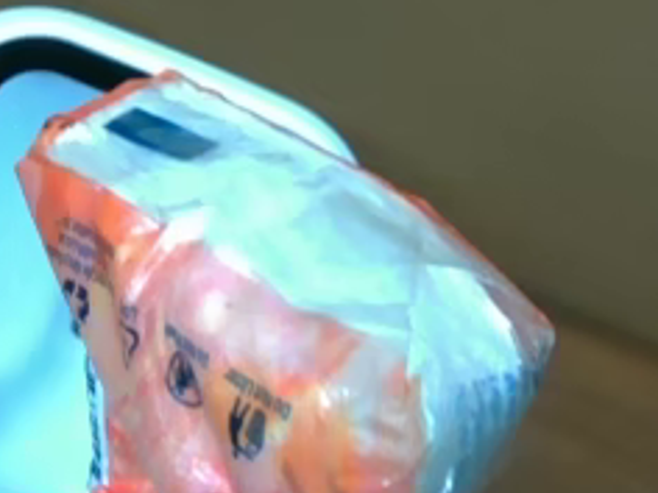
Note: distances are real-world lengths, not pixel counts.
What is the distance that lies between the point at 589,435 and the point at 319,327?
226mm

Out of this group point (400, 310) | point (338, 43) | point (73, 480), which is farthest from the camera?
point (338, 43)

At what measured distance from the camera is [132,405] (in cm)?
8.1

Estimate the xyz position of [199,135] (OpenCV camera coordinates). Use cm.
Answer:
(-1.3, -1.1, 9.0)

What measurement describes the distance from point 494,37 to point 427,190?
0.206 ft

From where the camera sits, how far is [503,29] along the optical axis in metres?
0.21

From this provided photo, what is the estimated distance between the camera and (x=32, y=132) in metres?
0.16

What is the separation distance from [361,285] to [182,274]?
0.01 meters

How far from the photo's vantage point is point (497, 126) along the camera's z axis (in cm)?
23.7

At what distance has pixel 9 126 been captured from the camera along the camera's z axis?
6.15 inches

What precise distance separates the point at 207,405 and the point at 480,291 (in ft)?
0.08

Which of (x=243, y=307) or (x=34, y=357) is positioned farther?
(x=34, y=357)

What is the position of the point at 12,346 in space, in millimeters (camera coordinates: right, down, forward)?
(-53, 17, 150)

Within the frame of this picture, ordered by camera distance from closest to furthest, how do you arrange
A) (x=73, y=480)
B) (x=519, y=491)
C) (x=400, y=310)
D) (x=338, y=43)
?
(x=400, y=310), (x=73, y=480), (x=338, y=43), (x=519, y=491)

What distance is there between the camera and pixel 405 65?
0.743 feet

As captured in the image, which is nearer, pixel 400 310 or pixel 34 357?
pixel 400 310

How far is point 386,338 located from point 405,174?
0.20 metres

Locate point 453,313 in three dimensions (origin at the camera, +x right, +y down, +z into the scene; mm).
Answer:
(10, 5, 74)

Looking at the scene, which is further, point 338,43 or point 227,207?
point 338,43

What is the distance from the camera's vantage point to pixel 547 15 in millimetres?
204

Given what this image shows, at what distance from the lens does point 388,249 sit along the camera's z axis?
0.08 m

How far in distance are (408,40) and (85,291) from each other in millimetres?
151

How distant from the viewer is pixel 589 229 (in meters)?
0.26
